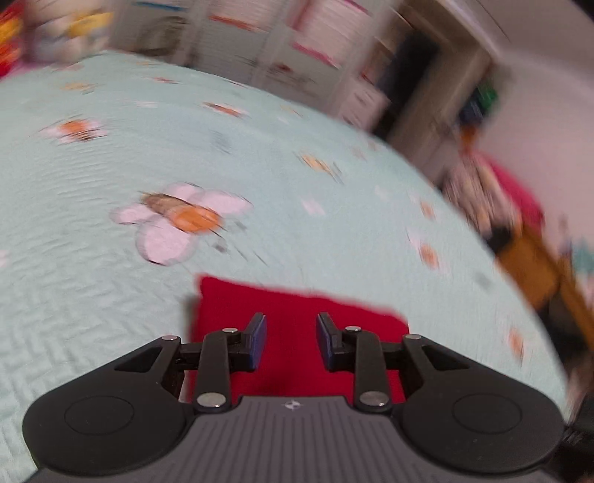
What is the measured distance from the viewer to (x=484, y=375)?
0.209ft

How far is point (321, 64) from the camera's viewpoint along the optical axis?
75.46 inches

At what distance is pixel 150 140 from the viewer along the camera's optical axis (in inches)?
17.42

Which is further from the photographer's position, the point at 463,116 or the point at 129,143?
the point at 463,116

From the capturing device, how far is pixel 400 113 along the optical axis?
324.2 centimetres

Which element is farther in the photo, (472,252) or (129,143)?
(472,252)

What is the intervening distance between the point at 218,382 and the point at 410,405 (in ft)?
0.178

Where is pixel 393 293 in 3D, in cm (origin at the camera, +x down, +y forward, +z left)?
(6.6, 42.3, -16.5)

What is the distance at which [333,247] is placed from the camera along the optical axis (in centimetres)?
44.2

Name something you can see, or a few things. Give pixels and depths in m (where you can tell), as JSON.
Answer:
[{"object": "red garment", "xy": [297, 320]}, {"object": "bee-print bedspread", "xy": [93, 279], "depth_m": 0.216}]

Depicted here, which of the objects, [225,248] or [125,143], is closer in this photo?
[225,248]

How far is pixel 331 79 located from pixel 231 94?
150.5cm

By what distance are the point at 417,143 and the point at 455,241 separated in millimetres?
2367

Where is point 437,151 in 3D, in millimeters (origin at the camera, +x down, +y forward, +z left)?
(-1106, 2566, -1598)

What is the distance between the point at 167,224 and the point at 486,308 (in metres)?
0.715

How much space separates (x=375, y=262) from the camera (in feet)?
1.533

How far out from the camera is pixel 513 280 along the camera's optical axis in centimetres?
124.9

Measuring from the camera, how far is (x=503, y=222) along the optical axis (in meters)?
1.286
